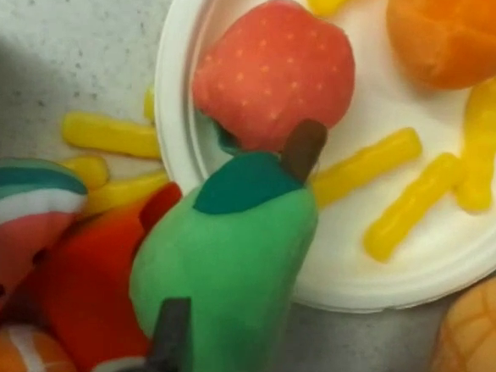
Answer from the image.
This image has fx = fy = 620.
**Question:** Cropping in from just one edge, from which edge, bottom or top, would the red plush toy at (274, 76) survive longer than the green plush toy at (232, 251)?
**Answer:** Bottom

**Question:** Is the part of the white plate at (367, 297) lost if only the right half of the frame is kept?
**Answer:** No

